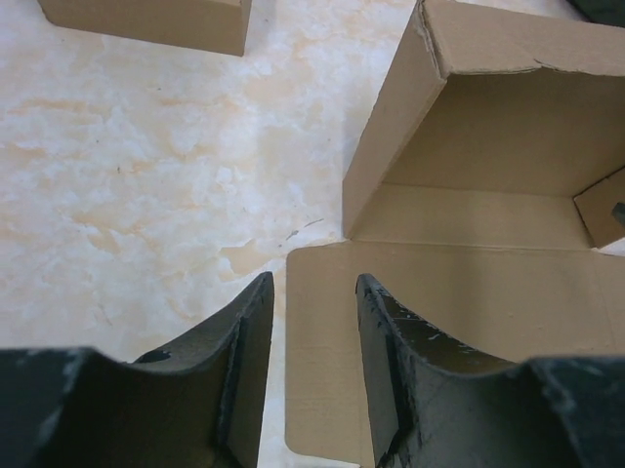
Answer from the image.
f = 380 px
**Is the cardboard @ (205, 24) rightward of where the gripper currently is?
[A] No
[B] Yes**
A

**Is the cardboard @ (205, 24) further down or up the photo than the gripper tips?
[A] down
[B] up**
B

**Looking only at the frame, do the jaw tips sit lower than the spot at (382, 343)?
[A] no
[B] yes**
A

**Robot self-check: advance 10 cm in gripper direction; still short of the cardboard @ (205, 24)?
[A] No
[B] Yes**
B

